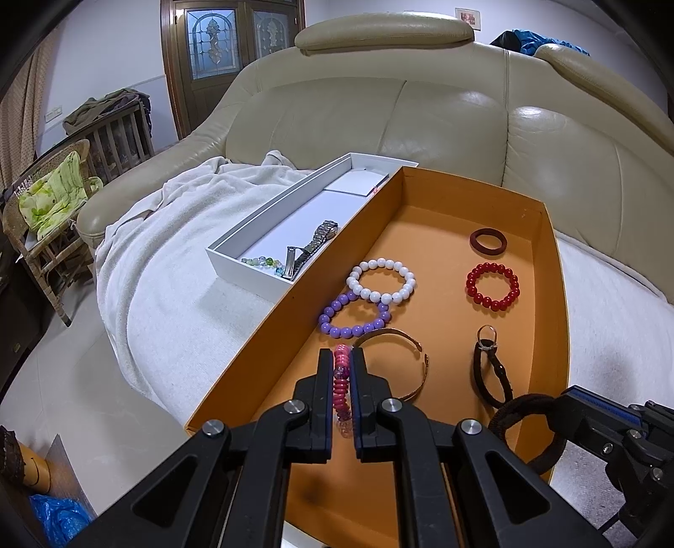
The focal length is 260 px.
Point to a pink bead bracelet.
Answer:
(340,388)

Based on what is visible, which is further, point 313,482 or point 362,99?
point 362,99

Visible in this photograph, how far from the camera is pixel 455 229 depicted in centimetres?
29.8

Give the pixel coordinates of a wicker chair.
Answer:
(45, 210)

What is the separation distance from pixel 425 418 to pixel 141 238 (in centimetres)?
47.7

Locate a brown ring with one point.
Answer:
(488, 240)

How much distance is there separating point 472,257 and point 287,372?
8.86 inches

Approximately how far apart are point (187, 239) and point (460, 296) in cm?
37.5

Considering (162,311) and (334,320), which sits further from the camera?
(162,311)

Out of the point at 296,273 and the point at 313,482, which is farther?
the point at 296,273

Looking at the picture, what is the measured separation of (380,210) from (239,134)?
0.564 meters

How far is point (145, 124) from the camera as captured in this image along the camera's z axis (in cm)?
115.6

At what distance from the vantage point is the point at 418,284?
0.792 ft

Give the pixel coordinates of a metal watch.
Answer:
(312, 248)

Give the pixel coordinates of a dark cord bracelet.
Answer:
(490,371)

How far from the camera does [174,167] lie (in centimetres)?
55.1

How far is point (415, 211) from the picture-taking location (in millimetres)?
334

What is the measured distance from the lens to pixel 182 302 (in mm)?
266

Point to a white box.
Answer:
[252, 261]

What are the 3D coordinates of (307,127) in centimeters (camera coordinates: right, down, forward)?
(-6.6, -36.0, 49.4)

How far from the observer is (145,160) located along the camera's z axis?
4.172 ft

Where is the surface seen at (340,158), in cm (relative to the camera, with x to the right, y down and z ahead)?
(0.6, -23.5, 42.5)

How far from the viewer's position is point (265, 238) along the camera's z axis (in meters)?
0.318
